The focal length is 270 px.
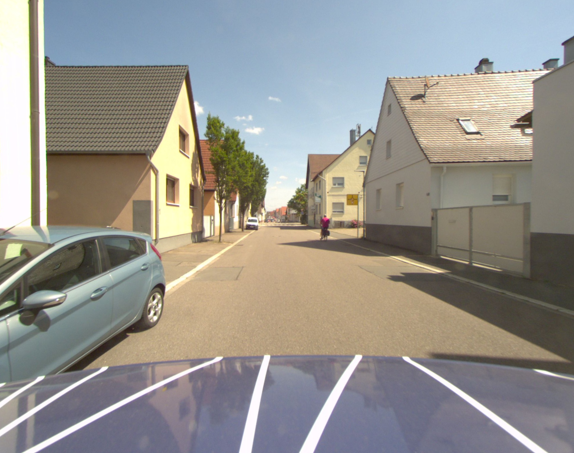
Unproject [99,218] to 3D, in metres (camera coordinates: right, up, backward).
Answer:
(-7.19, 0.33, -9.80)

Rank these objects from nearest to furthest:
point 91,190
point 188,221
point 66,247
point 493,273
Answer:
point 66,247 → point 493,273 → point 91,190 → point 188,221

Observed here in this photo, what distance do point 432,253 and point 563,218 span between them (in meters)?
5.17

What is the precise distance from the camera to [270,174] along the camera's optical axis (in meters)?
29.5

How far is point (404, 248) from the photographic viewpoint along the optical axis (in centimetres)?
1378

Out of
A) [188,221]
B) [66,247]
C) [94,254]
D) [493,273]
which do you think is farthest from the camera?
[188,221]

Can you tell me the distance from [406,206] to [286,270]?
25.3 ft

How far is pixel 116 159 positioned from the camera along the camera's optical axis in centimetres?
1012

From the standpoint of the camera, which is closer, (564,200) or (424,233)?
(564,200)

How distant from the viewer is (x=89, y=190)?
973cm

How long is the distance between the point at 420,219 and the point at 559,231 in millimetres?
5895

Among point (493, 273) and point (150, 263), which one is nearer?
point (150, 263)

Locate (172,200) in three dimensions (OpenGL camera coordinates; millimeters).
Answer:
(-5795, 1321, -13131)

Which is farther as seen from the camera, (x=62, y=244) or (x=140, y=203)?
(x=140, y=203)

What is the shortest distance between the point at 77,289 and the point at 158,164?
902 centimetres

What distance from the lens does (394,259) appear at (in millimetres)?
11855

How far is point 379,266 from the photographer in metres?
10.1

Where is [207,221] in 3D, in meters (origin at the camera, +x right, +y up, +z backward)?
(-6.18, 0.41, -20.23)

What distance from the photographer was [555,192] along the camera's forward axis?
6456mm

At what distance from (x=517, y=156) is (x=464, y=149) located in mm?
1877

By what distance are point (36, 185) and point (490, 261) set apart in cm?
1144

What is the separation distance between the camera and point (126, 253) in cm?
354

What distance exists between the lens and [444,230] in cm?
1069
